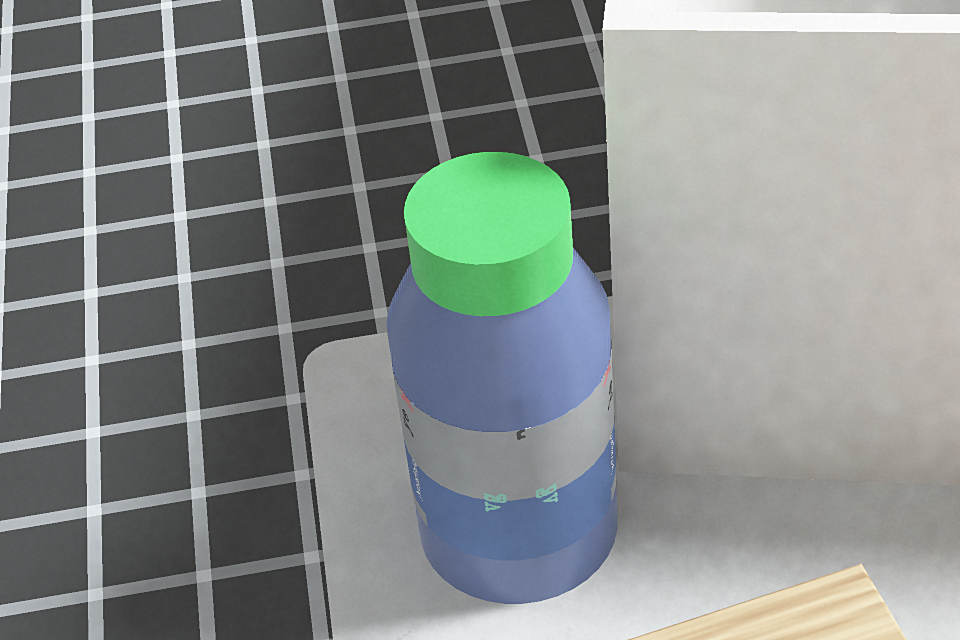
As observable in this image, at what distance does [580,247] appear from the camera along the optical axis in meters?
0.464

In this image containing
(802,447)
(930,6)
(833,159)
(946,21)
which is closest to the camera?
(946,21)

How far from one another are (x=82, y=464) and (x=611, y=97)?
163 millimetres

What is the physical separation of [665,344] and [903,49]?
0.282 feet

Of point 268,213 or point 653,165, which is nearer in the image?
point 653,165

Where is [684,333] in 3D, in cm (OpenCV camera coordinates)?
(4.1, 0.3, 37.8)

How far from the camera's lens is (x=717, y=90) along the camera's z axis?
1.091ft

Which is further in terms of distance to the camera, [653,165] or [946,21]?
[653,165]

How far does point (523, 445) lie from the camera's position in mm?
353

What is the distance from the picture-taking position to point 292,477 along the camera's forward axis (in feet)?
1.376

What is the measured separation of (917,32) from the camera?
318mm

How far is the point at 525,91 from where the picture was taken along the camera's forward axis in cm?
50.8

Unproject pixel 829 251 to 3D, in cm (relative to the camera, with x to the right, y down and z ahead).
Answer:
(6.6, -1.3, 35.7)

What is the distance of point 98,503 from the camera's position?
0.418m

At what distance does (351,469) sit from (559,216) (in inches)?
4.20

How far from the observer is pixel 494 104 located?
50.5 centimetres

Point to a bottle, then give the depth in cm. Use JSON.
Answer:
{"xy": [504, 382], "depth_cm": 34.2}

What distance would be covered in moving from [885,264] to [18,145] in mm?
255
